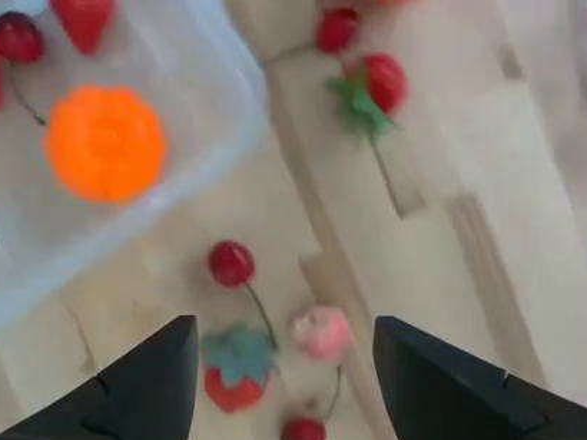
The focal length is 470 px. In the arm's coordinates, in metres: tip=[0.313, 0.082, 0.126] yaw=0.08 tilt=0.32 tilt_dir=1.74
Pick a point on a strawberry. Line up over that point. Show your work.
Strawberry: at (235, 376)
Where the gripper would land: (282, 281)
Offset right in the image ≈ -0.022 m
Offset up in the image ≈ -0.040 m
Image right, in the arm's axes = (cos(yaw), sin(yaw)) = (cos(0.08), sin(0.08)) = (0.997, 0.080)
Image up, in the arm's axes = (-sin(yaw), cos(yaw)) = (-0.080, 0.997)
Move = offset right × image right + offset up × image up = -0.022 × (0.997, 0.080) + (-0.040) × (-0.080, 0.997) = (-0.019, -0.042) m
New position = tip + move = (0.313, 0.082) + (-0.019, -0.042) = (0.294, 0.040) m
Distance to move = √((-0.019)² + (-0.042)²) = 0.046 m
Lined up before the move (within 0.02 m)? 0.046 ≥ 0.02, so no
